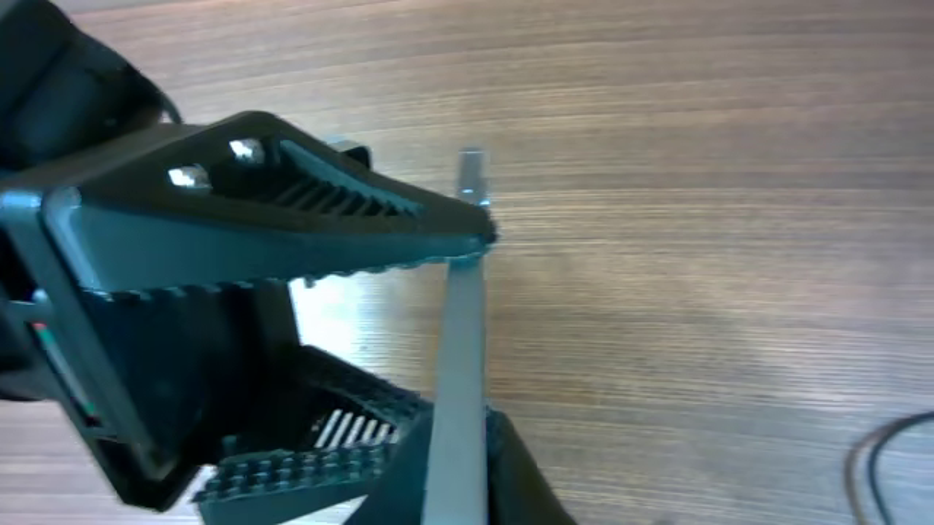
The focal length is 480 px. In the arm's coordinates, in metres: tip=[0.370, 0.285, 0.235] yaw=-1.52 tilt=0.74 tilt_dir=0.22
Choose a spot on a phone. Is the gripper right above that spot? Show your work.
Phone: pixel (464, 321)
Going straight down, the gripper lands at: (461, 434)
Error right in the image ≈ 0.001 m
Error up in the image ≈ 0.022 m
Image right, in the arm's axes = (cos(yaw), sin(yaw)) = (cos(-1.52), sin(-1.52)) = (0.051, -0.999)
Image up, in the arm's axes = (-sin(yaw), cos(yaw)) = (0.999, 0.051)
Move = error right × image right + error up × image up = 0.001 × (0.051, -0.999) + 0.022 × (0.999, 0.051) = (0.022, 0.000) m
Target = tip + move = (0.370, 0.285) + (0.022, 0.000) = (0.392, 0.285) m
Distance to move = √(0.022² + 0.000²) = 0.022 m
Lined up (within 0.02 m)? 0.022 ≥ 0.02, so no
